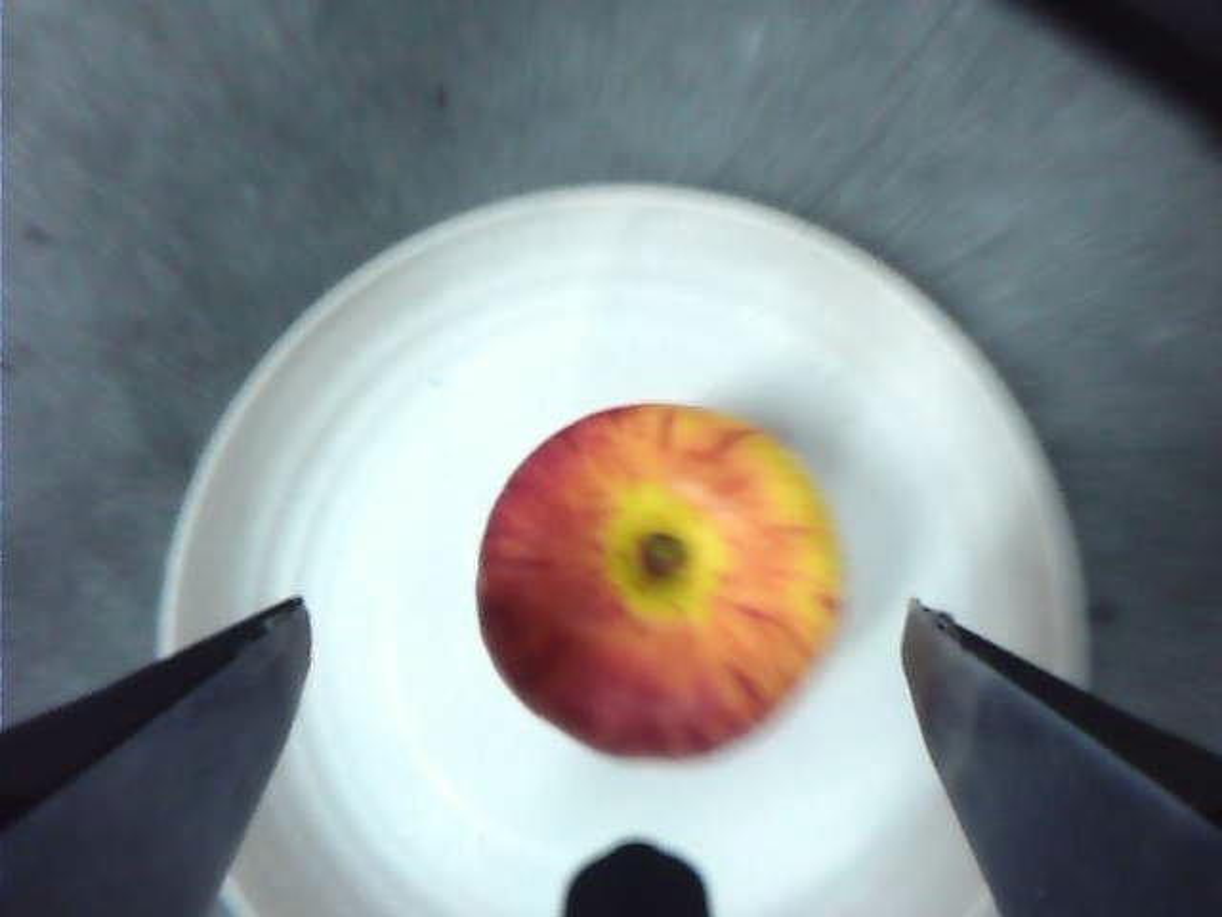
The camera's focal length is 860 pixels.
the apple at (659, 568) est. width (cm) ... 6.3
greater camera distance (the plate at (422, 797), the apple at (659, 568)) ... plate
